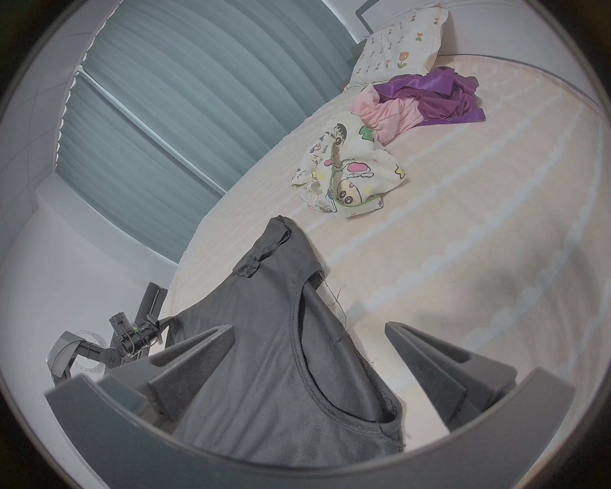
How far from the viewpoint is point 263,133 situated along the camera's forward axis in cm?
123.1

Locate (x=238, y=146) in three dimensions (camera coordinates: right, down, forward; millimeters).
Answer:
(-589, -871, 1280)

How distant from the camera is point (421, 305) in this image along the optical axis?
0.124 m

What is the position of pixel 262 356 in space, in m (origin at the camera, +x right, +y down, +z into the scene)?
(-0.058, 0.152, 0.194)

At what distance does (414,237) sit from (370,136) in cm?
16.0

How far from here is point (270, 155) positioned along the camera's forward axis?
90.3cm

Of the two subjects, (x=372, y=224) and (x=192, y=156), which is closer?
(x=372, y=224)

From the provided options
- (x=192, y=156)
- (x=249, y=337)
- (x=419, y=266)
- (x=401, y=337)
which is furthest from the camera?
(x=192, y=156)

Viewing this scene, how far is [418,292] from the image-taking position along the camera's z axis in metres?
0.132

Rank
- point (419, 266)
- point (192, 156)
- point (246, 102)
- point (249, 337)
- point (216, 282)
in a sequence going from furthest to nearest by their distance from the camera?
point (192, 156) > point (246, 102) > point (216, 282) > point (249, 337) > point (419, 266)

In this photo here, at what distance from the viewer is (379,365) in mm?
119

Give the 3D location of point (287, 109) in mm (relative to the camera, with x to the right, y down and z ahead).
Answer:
(-145, -1108, 1115)

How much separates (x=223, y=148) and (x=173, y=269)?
6.519 feet

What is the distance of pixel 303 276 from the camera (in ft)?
0.684

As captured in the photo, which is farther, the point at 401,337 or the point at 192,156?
the point at 192,156

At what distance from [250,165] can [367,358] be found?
5.412 ft

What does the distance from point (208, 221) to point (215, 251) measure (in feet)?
2.048

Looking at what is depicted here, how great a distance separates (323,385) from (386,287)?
11.8cm

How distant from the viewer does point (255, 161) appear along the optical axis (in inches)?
55.27

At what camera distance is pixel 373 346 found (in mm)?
132

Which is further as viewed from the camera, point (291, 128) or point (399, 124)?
point (291, 128)

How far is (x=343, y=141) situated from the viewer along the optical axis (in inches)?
8.74
